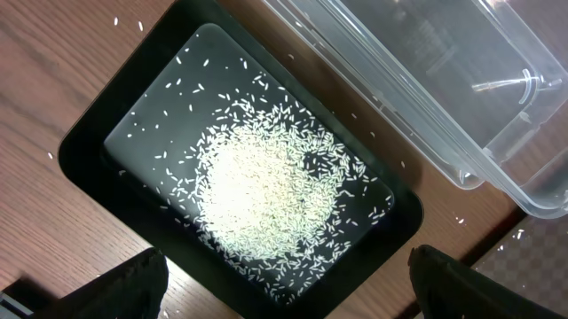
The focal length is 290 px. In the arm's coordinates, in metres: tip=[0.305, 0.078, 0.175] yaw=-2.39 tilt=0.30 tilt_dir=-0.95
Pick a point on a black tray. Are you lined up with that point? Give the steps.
Black tray: pixel (90, 167)
Going straight down, the gripper lands at: (276, 165)
Offset right in the picture ≈ -0.169 m
Offset up in the picture ≈ -0.001 m
Picture right, in the arm's axes = (cos(yaw), sin(yaw)) = (cos(-2.39), sin(-2.39)) = (-0.731, -0.683)
Picture up, in the arm's axes = (-sin(yaw), cos(yaw)) = (0.683, -0.731)
Move = offset right × picture right + offset up × picture up = -0.169 × (-0.731, -0.683) + (-0.001) × (0.683, -0.731) = (0.123, 0.116) m
Goal = tip + move = (0.305, 0.078) + (0.123, 0.116) = (0.428, 0.194) m
Distance to move = √(0.123² + 0.116²) = 0.169 m
Lined up (within 0.02 m)? 0.169 ≥ 0.02, so no
